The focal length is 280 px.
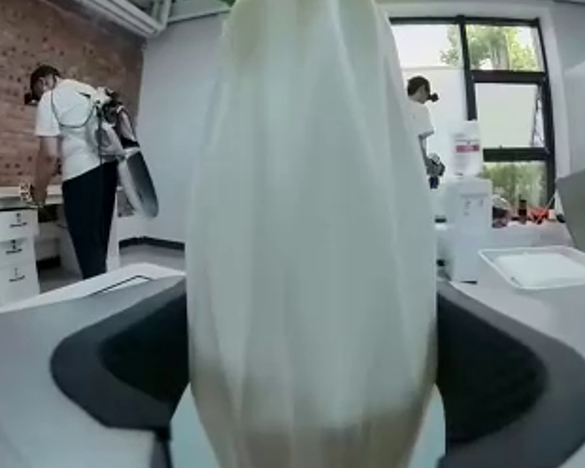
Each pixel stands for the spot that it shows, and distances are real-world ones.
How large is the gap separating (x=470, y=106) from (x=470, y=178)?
0.929 metres

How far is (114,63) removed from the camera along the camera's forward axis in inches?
97.05

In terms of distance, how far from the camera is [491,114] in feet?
7.470

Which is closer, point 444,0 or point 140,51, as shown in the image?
point 444,0

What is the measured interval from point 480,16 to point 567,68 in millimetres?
1056

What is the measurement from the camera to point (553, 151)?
2.131 metres

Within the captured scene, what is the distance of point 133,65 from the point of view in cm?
272.4

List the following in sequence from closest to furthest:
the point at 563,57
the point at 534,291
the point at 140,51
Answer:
1. the point at 534,291
2. the point at 563,57
3. the point at 140,51

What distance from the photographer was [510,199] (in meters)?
2.464

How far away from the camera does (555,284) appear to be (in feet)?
0.680

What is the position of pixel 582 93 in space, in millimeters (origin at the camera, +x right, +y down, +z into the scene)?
(2457, -1001, 1497)

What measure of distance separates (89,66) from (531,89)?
456.4 cm

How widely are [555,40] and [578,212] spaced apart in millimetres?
1806

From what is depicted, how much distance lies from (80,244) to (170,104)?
80.76 inches

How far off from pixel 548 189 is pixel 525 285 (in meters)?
3.214

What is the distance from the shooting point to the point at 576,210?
1442mm

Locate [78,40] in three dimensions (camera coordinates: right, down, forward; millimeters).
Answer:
(-2133, -1659, 1985)

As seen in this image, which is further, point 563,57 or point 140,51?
point 140,51

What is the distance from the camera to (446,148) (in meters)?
2.061

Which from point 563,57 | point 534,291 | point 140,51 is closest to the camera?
point 534,291

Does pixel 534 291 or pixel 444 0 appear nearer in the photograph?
pixel 534 291

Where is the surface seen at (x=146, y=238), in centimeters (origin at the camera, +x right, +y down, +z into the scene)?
(-169.7, 11.6, 325.8)

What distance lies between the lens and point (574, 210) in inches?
57.04
